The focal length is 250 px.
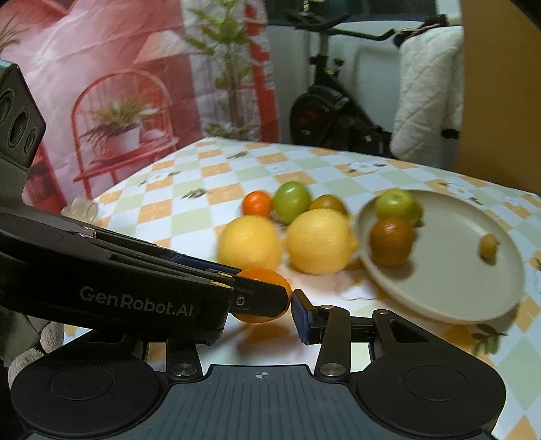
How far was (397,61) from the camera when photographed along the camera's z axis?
90.0 cm

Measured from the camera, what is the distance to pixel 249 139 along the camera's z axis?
1107 mm

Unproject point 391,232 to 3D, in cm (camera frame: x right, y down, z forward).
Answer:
(11.0, -0.4, 19.2)

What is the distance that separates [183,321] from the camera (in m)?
0.068

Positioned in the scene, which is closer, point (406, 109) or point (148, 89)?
point (406, 109)

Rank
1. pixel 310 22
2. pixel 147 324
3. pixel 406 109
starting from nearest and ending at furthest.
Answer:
pixel 147 324, pixel 406 109, pixel 310 22

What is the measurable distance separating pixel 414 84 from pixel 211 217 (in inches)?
28.89

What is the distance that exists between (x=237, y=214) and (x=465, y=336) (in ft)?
0.928

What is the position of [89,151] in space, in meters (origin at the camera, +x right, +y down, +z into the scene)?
(-0.650, -0.326, 0.757)

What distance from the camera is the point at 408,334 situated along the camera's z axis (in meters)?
0.071

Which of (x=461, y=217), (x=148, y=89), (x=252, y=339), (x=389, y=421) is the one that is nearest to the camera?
(x=389, y=421)

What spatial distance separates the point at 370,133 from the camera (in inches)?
31.82

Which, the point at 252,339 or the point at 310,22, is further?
the point at 310,22

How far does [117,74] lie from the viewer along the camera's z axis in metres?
0.674

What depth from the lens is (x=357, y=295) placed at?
0.638 feet

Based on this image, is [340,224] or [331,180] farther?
[331,180]

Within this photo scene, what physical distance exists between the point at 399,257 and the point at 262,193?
0.534ft

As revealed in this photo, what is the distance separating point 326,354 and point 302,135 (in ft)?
4.754

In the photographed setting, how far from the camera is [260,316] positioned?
0.398 feet

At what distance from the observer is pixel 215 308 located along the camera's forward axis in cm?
7.6

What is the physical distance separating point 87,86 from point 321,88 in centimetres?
105.7

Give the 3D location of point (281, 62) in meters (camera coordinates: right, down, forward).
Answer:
(0.130, -1.079, 1.287)

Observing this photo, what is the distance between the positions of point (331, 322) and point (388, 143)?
1035 mm
